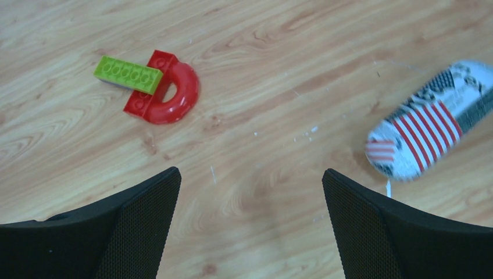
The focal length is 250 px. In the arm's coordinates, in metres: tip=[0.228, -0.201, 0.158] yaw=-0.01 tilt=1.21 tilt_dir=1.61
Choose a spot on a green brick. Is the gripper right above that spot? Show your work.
Green brick: at (136, 77)
Where the gripper would land: (267, 199)
Gap right in the picture ≈ -0.172 m
Gap up in the picture ≈ 0.153 m
Picture right, in the arm's axes = (cos(yaw), sin(yaw)) = (cos(-0.01), sin(-0.01)) = (1.000, -0.010)
Picture up, in the arm's axes = (-sin(yaw), cos(yaw)) = (0.010, 1.000)
Move = gap right × picture right + gap up × picture up = -0.172 × (1.000, -0.010) + 0.153 × (0.010, 1.000) = (-0.170, 0.155) m
Goal = tip + move = (0.228, -0.201) + (-0.170, 0.155) = (0.058, -0.046) m
Distance to move = √((-0.170)² + 0.155²) = 0.230 m
Lined up (within 0.02 m)? 0.230 ≥ 0.02, so no
